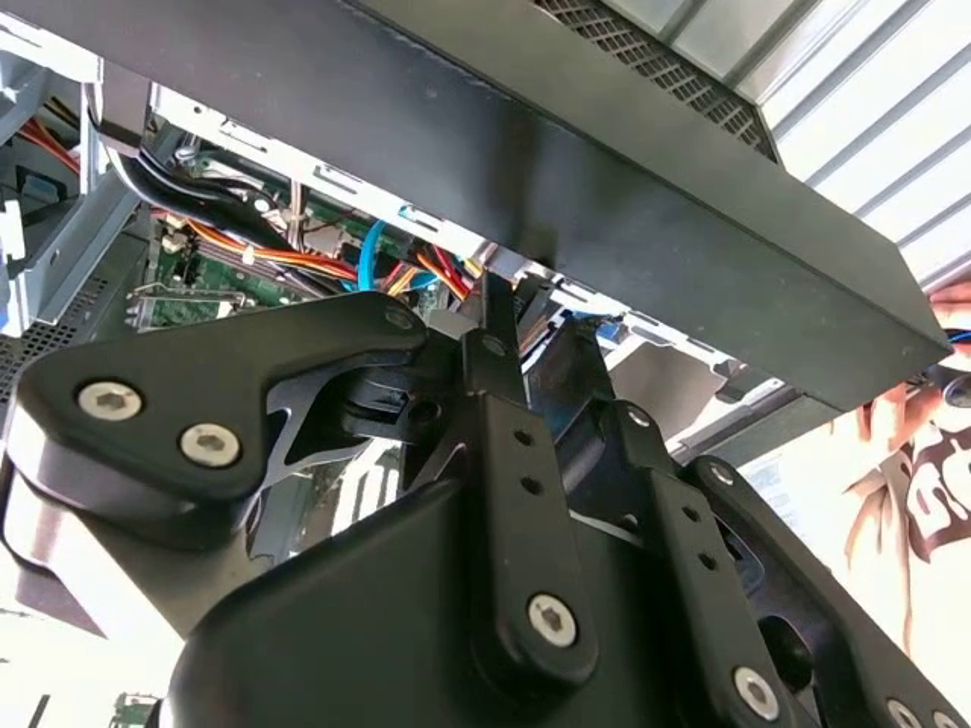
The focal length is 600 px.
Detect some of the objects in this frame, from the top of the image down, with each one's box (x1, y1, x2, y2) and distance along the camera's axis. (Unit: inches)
1. orange wire bundle: [18, 118, 80, 174]; 10.5 in
2. black cable: [138, 149, 240, 205]; 7.7 in
3. black cable: [112, 155, 290, 250]; 10.0 in
4. blue cable: [358, 220, 385, 291]; 8.0 in
5. orange wire bundle: [187, 220, 357, 281]; 10.9 in
6. green circuit board: [146, 250, 302, 329]; 15.7 in
7. black cable: [270, 262, 346, 297]; 11.9 in

